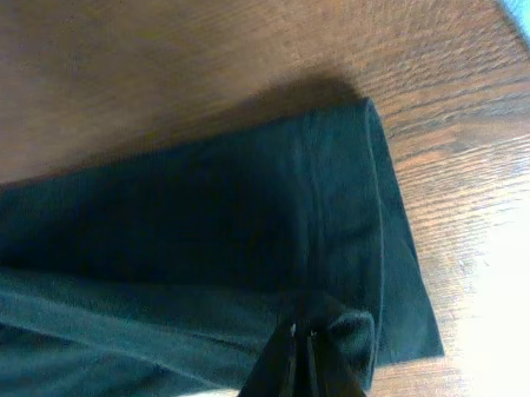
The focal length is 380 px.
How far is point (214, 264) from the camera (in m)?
0.179
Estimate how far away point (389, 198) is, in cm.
15.9
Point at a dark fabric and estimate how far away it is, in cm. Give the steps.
Pixel: (121, 272)
Edges: (129, 161), (187, 393)
Size in pixels = √((187 − 129)² + (393 − 161)²) = 239 px
Real size ≈ 12.4 cm
Depth = focal length × real size / size in pixels = 380 × 12.4 / 239 = 19.7 cm
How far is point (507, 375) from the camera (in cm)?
17.1
